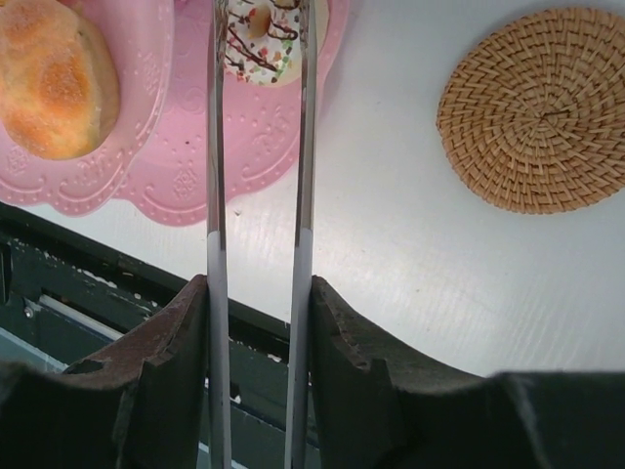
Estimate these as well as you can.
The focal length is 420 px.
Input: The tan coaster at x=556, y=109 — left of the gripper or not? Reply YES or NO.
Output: NO
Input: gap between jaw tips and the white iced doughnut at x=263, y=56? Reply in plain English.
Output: The white iced doughnut at x=263, y=56 is located 14.0 cm from the end effector's fingertips.
